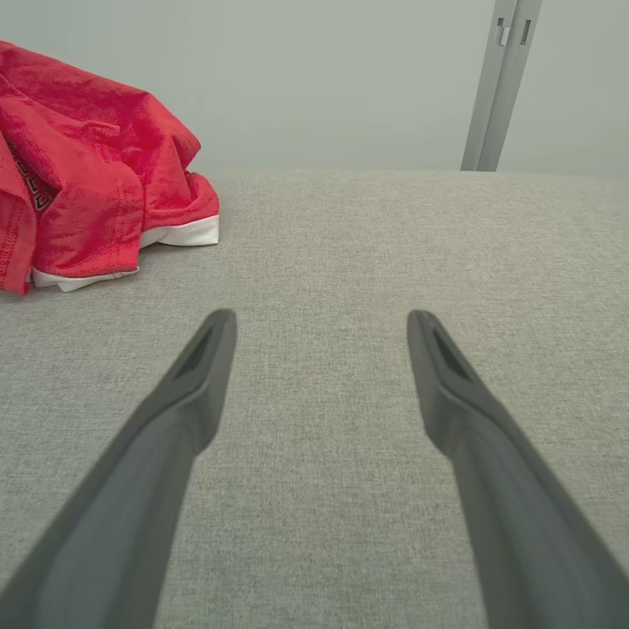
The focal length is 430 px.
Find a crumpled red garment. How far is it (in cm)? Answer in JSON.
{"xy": [57, 166], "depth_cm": 24.8}
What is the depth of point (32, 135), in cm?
24.9
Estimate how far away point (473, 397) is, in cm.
8.1
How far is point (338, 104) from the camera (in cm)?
67.8
